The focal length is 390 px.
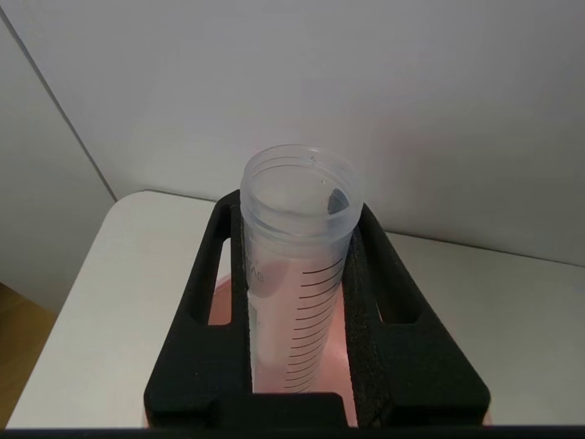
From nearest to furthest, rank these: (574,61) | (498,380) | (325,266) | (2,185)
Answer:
(325,266)
(574,61)
(498,380)
(2,185)

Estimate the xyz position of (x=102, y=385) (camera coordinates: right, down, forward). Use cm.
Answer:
(-12.4, 10.8, 24.5)

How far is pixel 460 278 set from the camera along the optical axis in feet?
0.96

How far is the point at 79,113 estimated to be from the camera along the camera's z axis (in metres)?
0.24

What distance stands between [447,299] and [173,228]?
0.21 m

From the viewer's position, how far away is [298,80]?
197 mm

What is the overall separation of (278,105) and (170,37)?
6.4 centimetres

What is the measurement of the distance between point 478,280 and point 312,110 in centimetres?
17.7

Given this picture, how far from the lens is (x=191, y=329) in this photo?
0.252ft

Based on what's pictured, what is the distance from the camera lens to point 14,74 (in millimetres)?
217

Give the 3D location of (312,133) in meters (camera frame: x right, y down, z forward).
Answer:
(0.011, -0.050, 0.228)

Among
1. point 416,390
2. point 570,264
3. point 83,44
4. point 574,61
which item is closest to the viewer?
point 416,390

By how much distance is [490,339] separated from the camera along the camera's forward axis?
27.1 centimetres

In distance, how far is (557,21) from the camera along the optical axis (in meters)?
0.15

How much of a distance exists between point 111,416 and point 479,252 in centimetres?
27.7

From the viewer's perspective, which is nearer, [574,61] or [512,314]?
[574,61]

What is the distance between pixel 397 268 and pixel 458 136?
14.5 centimetres

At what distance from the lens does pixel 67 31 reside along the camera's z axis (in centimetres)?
18.6

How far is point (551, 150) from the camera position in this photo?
21.1 centimetres

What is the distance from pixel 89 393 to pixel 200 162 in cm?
16.8

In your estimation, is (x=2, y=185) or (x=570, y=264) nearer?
(x=570, y=264)

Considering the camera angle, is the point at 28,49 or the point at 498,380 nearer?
the point at 28,49

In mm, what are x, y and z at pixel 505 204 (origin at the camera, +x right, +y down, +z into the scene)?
(132, -9, 257)
